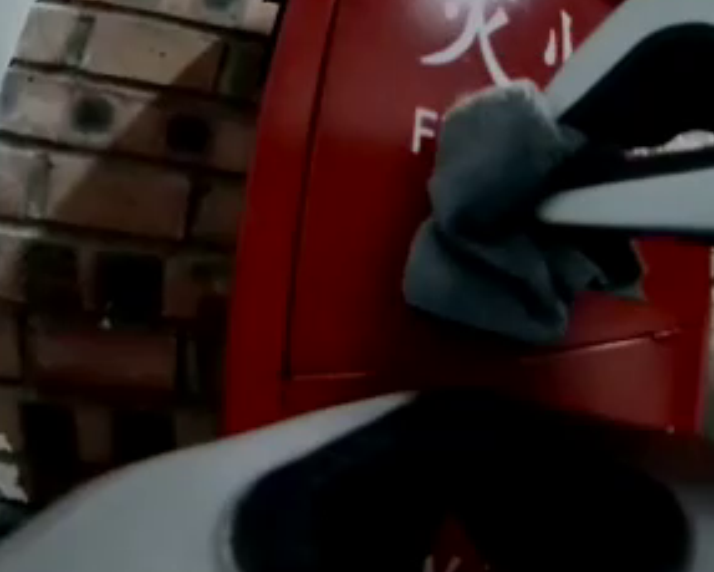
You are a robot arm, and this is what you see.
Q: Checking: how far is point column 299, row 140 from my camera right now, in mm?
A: 111 millimetres
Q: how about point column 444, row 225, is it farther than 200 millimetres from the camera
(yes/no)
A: no
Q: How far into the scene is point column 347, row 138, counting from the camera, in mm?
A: 115 millimetres
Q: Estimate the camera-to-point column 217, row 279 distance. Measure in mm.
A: 294 millimetres
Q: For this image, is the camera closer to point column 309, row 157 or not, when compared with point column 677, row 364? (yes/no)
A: yes
